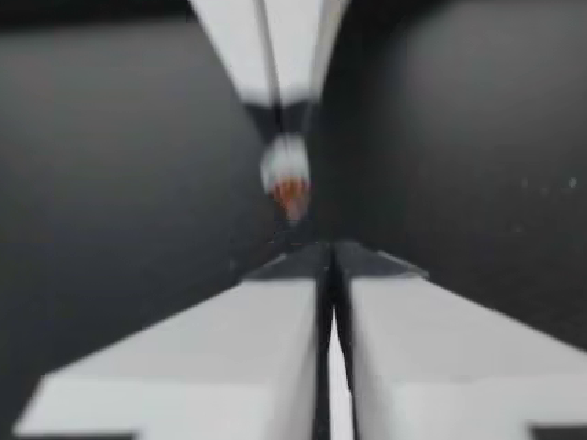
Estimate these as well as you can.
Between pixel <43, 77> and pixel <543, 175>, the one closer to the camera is pixel <543, 175>.
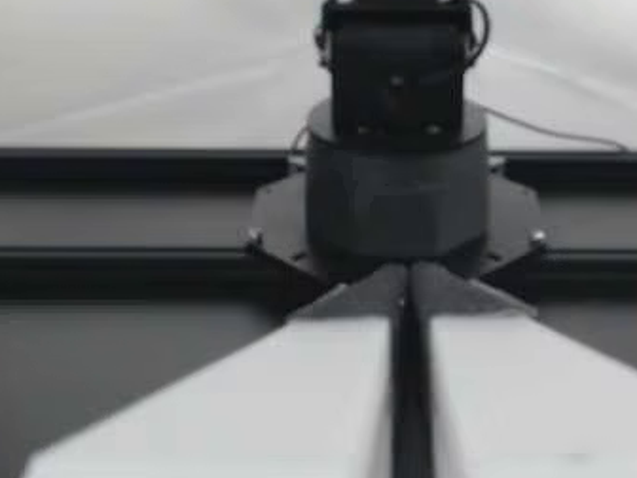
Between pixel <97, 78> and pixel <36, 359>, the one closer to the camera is pixel <36, 359>.
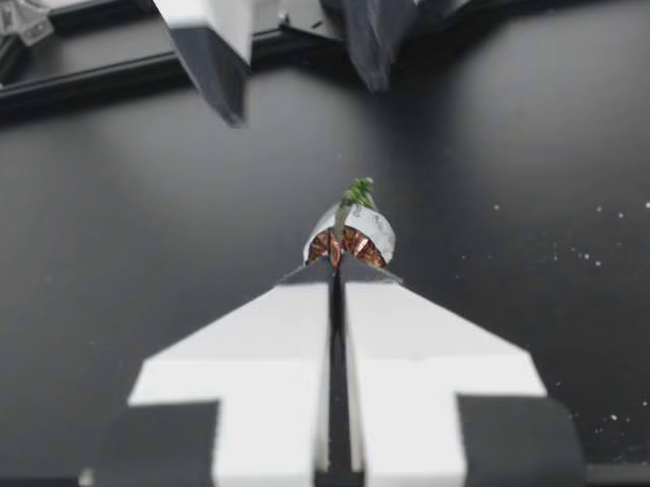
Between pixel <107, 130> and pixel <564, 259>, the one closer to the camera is pixel <564, 259>.
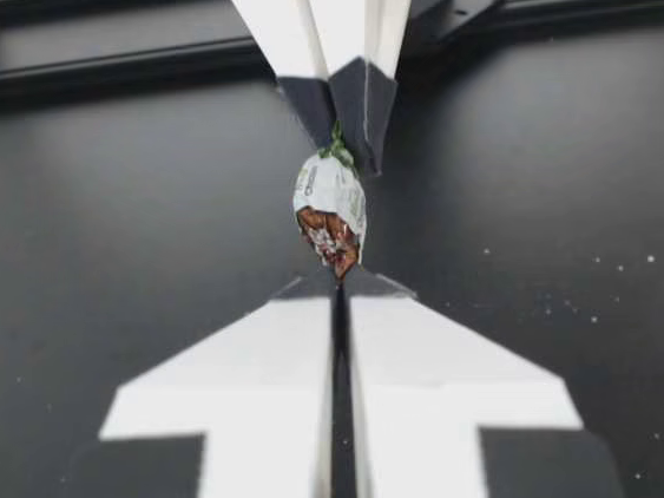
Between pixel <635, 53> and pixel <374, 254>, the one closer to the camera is pixel <374, 254>.
